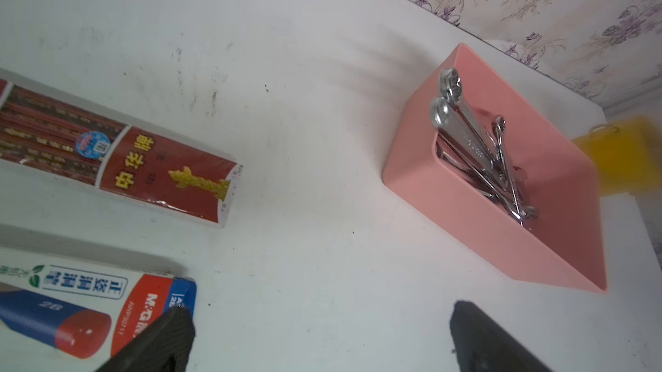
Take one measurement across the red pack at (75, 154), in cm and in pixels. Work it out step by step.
True size ~ 4.8 cm
Endpoints: (68, 177), (90, 112)
Apparent size = sqrt((90 - 68)**2 + (177 - 112)**2) = 69 px
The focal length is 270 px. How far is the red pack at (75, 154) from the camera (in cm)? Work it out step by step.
Distance from the camera = focal length * true size / apparent size = 270 * 4.8 / 69 = 18.8 cm
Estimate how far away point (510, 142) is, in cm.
36.9
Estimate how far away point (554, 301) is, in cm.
35.2
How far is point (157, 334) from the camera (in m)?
0.077
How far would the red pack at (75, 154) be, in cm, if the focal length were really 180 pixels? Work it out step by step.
Distance from the camera = focal length * true size / apparent size = 180 * 4.8 / 69 = 12.5 cm
